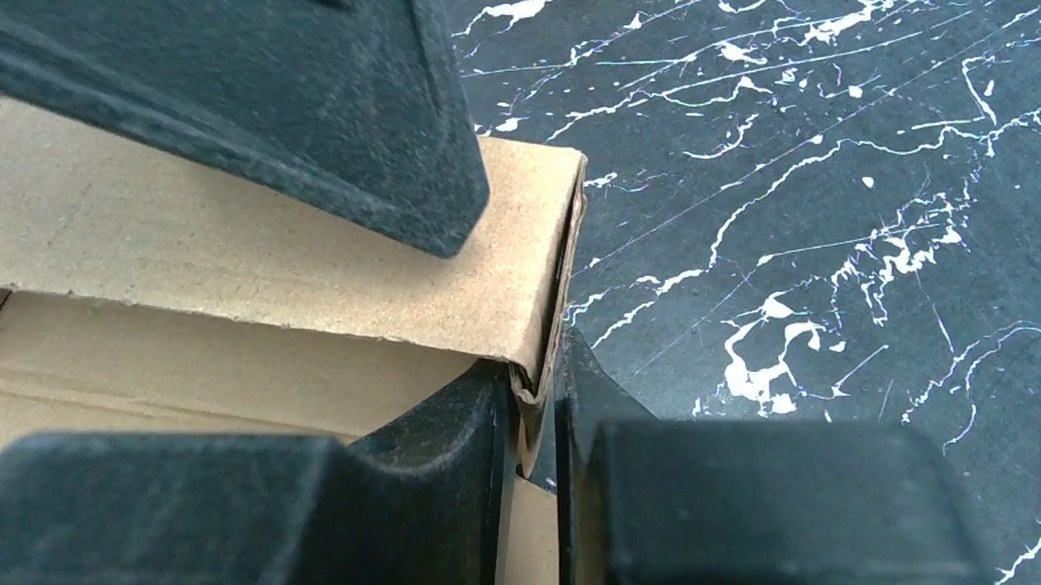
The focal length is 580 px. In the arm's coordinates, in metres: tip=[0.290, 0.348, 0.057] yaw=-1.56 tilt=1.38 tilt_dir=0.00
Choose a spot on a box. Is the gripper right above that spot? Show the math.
Box: at (213, 311)
Going straight down, the gripper lands at: (535, 339)
Offset right in the image: about -0.052 m
Offset up in the image: about -0.016 m (measured parallel to the ground, though from here the point appears above the landing spot)
Image right, in the arm's axes = (cos(yaw), sin(yaw)) = (cos(-1.56), sin(-1.56)) = (0.011, -1.000)
Image up, in the arm's axes = (-sin(yaw), cos(yaw)) = (1.000, 0.011)
Move = offset right * image right + offset up * image up = -0.052 * (0.011, -1.000) + (-0.016) * (1.000, 0.011) = (-0.017, 0.052) m
Target = tip + move = (0.290, 0.348) + (-0.017, 0.052) = (0.273, 0.400) m
Distance to move = sqrt((-0.017)^2 + 0.052^2) = 0.055 m
Lined up (within 0.02 m)? 0.055 >= 0.02, so no
